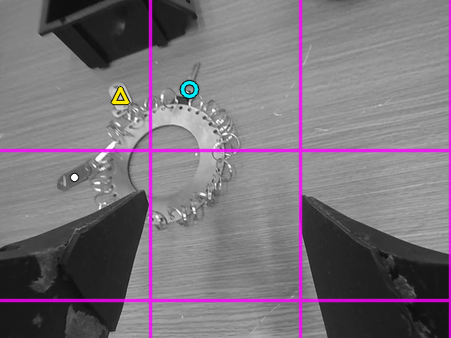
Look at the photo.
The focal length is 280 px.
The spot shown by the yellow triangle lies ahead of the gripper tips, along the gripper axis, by 21.1 centimeters.
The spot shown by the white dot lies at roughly 32.2 centimeters from the camera.
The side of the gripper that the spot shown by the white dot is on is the left.
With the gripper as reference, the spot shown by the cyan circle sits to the left.
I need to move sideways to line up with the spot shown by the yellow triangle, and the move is 13.2 centimeters to the left.
